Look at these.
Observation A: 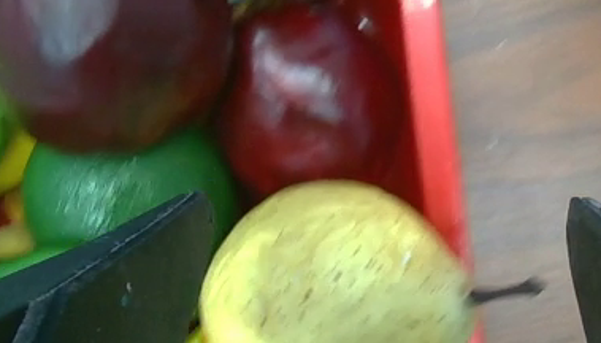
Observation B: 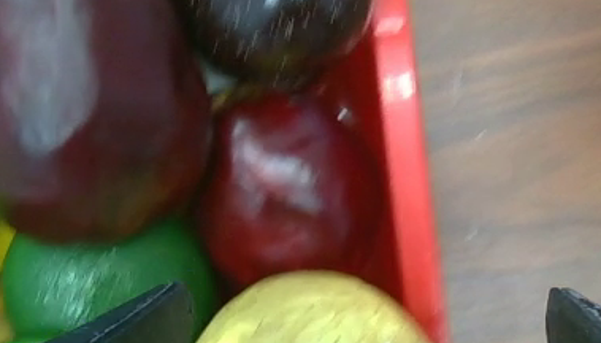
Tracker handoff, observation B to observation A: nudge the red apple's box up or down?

up

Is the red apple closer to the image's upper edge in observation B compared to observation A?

no

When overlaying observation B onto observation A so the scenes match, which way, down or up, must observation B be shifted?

up

